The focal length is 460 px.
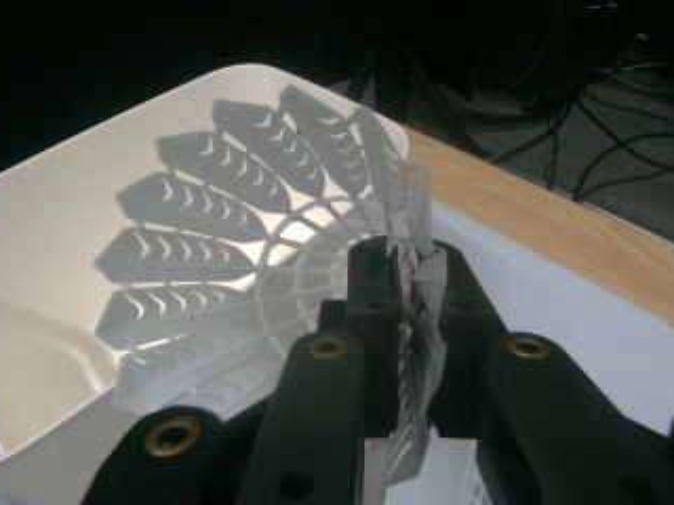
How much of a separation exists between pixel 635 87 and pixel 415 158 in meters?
1.544

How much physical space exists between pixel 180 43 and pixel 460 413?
4.213 ft

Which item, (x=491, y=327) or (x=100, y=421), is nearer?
(x=491, y=327)

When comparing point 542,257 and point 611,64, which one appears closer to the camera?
point 542,257

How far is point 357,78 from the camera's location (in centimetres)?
144.7

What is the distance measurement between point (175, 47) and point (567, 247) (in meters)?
1.098

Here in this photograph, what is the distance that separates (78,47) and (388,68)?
85.9 centimetres

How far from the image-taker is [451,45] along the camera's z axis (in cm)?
135.0

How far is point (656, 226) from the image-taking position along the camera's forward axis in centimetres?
117.4

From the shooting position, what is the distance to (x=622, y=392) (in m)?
0.288

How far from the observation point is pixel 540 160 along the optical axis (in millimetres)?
1403

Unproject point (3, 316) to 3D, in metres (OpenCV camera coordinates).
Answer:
(-0.221, 0.043, 0.310)

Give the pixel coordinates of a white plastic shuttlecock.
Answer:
(258, 261)

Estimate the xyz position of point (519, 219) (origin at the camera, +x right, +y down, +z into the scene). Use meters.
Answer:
(0.173, -0.031, 0.428)

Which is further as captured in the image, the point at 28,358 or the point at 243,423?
the point at 28,358

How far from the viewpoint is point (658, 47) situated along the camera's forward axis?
166.5 centimetres

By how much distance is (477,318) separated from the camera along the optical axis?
0.253 feet

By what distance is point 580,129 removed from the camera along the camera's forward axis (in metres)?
1.480
